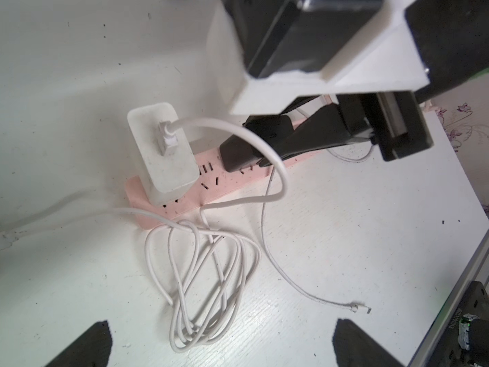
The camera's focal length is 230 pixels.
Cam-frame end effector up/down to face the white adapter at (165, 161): up
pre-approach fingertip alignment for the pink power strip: left by 6 mm / up by 4 mm
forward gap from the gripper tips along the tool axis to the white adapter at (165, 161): 79 mm
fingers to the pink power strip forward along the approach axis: 143 mm
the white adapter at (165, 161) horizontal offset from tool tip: left by 37 mm
